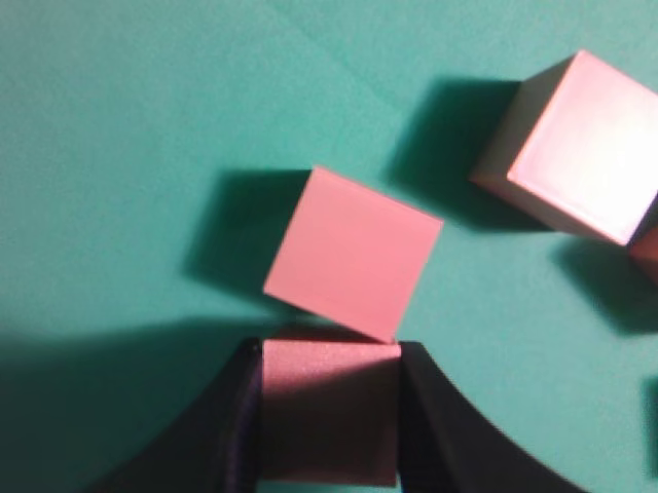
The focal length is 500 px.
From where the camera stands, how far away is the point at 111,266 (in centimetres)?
13.9

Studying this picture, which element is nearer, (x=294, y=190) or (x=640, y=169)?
(x=640, y=169)

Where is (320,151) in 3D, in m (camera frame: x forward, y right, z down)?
(0.138, -0.003, -0.021)

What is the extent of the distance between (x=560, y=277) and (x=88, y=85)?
14.0 centimetres

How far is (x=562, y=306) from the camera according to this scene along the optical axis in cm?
14.3

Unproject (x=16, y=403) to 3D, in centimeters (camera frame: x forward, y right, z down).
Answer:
(14.2, -8.8, 4.9)

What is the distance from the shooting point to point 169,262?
0.457ft

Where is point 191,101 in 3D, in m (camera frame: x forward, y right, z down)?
(0.137, -0.038, -0.034)

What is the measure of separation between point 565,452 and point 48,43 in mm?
183

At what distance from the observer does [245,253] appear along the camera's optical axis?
5.48 inches

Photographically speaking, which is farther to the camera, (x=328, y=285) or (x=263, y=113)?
(x=263, y=113)

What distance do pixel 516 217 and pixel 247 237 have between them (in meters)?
0.07

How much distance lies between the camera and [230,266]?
140 mm

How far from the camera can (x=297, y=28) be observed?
135 millimetres

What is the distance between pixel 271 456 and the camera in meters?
0.11

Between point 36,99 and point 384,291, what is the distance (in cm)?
10.6

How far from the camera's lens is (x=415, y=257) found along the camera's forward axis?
109 mm

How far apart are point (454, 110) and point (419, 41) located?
0.068ft

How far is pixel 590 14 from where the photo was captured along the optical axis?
5.34 inches

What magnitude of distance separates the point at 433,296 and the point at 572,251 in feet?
0.13
